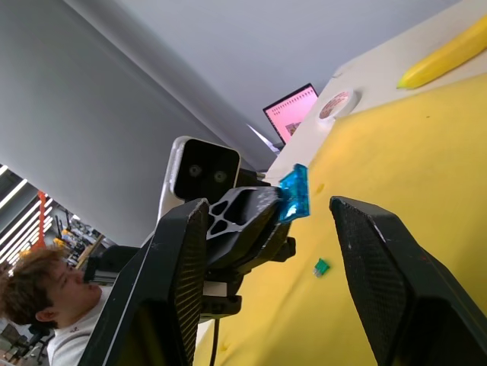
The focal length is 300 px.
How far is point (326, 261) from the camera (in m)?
0.326
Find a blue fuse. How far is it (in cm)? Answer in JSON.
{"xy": [293, 184], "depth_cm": 10.1}
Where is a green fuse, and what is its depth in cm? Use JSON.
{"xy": [322, 266], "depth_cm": 32.2}
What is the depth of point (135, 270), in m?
0.065
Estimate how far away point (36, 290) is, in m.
0.844
